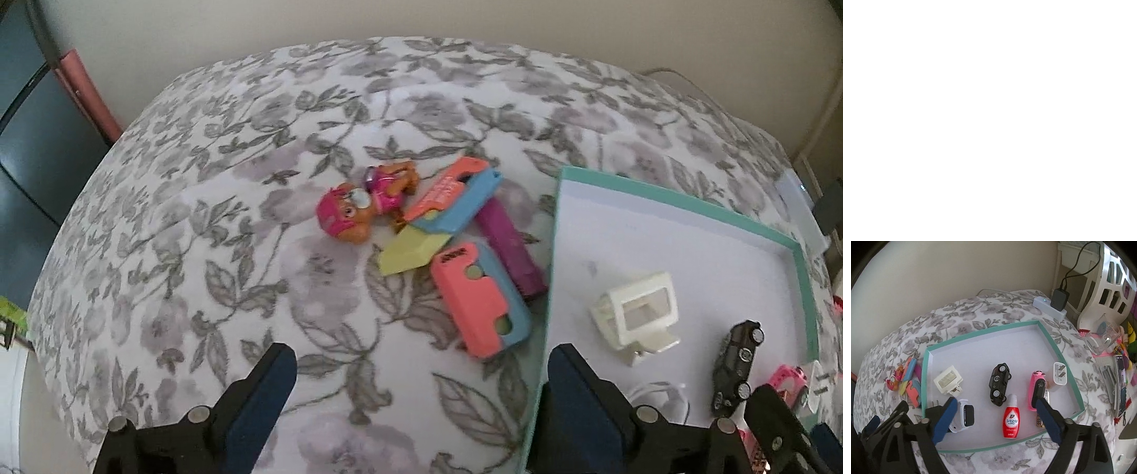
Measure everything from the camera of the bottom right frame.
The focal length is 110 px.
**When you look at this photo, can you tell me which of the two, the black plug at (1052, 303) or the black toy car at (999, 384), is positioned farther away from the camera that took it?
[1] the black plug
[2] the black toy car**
[1]

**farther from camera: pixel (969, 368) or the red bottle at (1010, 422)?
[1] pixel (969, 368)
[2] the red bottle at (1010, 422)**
[1]

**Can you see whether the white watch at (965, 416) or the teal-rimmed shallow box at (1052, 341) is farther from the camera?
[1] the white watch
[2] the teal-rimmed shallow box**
[2]

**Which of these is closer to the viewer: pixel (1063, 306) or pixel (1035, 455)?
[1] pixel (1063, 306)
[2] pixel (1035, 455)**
[2]

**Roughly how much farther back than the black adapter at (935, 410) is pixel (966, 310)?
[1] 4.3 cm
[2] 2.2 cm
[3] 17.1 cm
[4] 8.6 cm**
[3]

